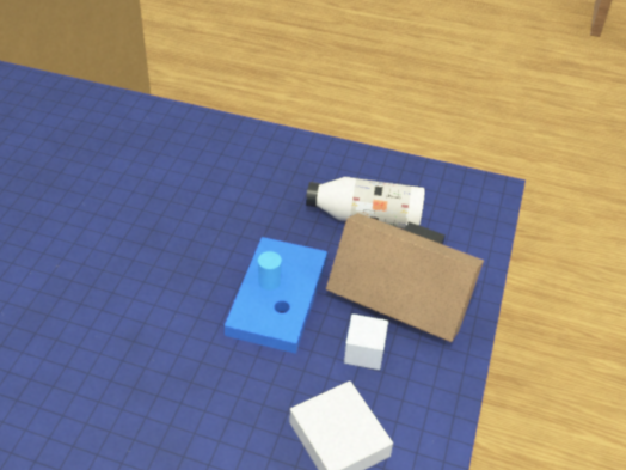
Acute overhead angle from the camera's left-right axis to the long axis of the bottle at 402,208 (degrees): 9°
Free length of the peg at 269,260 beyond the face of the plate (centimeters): 4 cm
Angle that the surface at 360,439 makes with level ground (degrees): 0°
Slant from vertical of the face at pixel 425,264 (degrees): 31°
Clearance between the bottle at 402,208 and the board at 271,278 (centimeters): 6 cm
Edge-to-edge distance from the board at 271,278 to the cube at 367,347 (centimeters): 5 cm
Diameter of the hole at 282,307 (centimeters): 2 cm
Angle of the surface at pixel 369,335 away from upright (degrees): 90°
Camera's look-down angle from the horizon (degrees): 47°
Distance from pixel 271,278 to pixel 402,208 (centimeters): 18 cm
